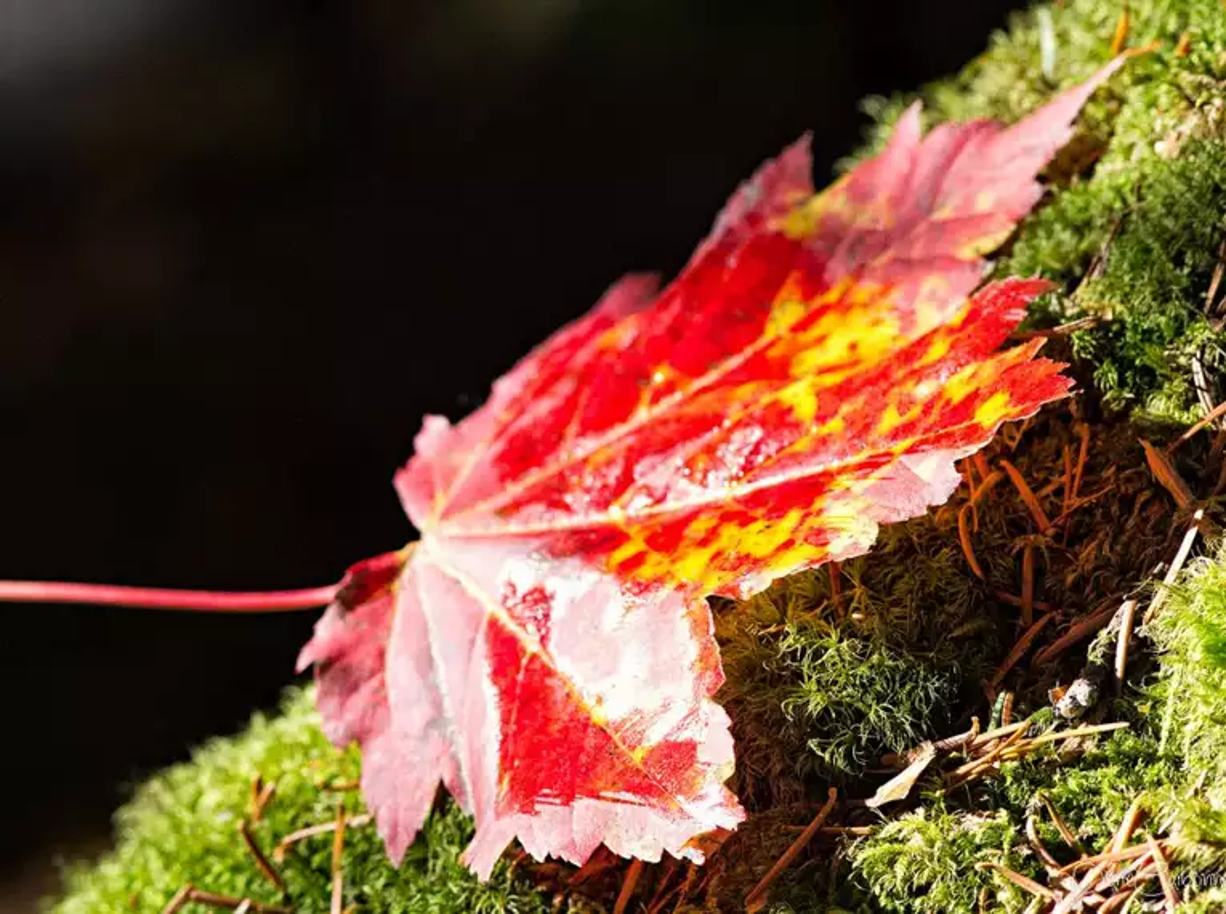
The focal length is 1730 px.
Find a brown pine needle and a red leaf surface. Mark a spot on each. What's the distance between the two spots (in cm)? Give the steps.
Brown pine needle: at (790, 855), depth ≈ 14.8 cm
Red leaf surface: at (678, 494), depth ≈ 16.2 cm
Difference across the image ≈ 3.2 cm
Depth difference = 16.2 - 14.8 = 1.4 cm
Distance = sqrt(difference across the image^2 + depth difference^2) = sqrt(3.2^2 + 1.4^2) = 3.5 cm
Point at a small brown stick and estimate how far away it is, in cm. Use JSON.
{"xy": [1175, 565], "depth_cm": 14.8}
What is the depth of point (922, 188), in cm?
17.4
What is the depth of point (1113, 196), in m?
0.17
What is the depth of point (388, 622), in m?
0.17
